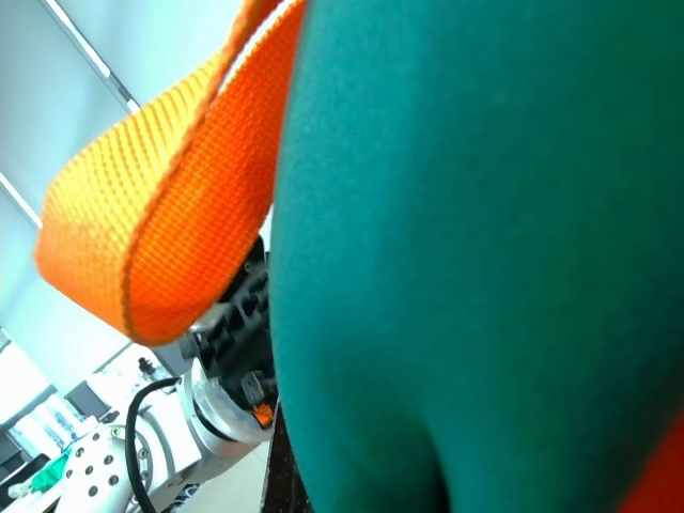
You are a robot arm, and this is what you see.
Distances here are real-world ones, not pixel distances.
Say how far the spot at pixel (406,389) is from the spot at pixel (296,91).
Approx. 4.8 cm
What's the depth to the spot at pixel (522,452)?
Approx. 6.2 cm
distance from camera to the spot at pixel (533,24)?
Approx. 4.9 cm
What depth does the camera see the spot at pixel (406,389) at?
Approx. 6.4 cm
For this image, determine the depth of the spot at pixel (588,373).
Approx. 5.6 cm
